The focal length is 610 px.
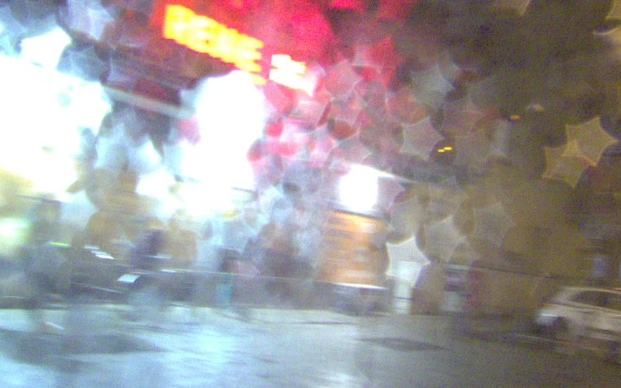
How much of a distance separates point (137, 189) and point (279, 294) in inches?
175

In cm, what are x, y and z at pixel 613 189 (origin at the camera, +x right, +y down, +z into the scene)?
(498, -3, 1099)

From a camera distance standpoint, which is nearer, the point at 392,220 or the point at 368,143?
the point at 368,143

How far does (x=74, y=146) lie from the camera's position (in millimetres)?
9847

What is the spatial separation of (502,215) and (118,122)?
51.3 feet

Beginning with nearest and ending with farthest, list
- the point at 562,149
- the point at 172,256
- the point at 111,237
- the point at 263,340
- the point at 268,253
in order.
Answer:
the point at 263,340
the point at 111,237
the point at 172,256
the point at 268,253
the point at 562,149

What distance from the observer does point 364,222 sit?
16068 mm

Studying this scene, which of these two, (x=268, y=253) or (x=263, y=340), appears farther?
(x=268, y=253)

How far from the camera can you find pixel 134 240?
10.8 m

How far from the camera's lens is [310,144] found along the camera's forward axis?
11.9 m

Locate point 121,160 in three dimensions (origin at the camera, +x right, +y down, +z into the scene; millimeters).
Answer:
(-3314, -563, 10517)

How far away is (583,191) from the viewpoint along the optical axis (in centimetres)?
2887

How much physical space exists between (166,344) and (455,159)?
13626 mm

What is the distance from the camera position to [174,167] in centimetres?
1146

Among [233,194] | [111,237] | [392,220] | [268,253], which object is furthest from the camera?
[392,220]

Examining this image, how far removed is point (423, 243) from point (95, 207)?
35.8ft

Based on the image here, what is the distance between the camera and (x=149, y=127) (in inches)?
432

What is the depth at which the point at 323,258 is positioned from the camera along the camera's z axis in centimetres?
1490

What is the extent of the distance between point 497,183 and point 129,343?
16334 millimetres

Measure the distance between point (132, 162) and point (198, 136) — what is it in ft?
5.21

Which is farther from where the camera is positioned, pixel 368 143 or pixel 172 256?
pixel 368 143

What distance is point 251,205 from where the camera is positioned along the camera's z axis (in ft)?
42.7

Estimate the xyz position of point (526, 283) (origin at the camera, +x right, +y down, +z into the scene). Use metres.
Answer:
(8.09, 3.33, 24.30)
